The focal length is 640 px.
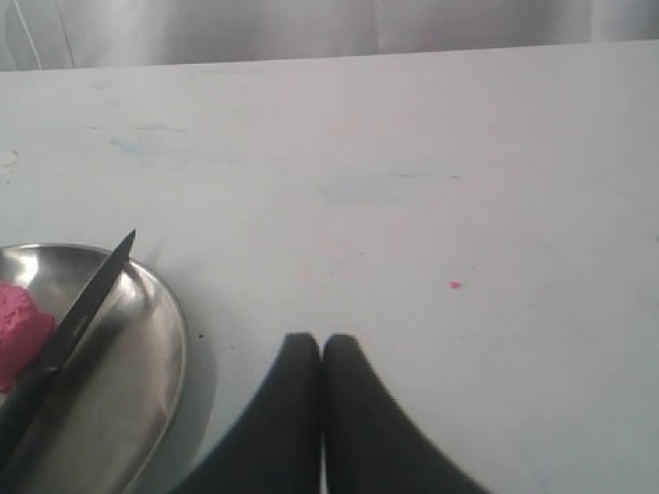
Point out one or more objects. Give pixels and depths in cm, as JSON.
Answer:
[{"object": "black knife", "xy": [41, 368], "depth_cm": 32.9}]

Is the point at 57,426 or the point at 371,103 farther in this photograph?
the point at 371,103

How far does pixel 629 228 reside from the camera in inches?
15.92

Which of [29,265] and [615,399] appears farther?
[29,265]

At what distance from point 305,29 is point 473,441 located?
0.57m

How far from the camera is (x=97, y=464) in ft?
0.97

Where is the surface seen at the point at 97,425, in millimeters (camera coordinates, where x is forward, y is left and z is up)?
(313, 112, -86)

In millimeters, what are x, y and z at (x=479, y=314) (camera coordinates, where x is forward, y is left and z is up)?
(354, -81, -36)

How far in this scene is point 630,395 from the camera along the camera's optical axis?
306mm

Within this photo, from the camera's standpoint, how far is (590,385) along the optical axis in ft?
1.02

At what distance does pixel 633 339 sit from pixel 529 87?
31.1cm

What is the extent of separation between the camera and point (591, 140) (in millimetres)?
494

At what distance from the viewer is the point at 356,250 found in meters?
0.41

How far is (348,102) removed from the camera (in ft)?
1.92

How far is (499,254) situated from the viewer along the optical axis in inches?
15.48

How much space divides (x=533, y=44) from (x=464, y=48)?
2.95 inches

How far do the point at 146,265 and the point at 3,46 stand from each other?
528 millimetres

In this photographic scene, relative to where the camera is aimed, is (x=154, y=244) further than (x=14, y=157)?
No
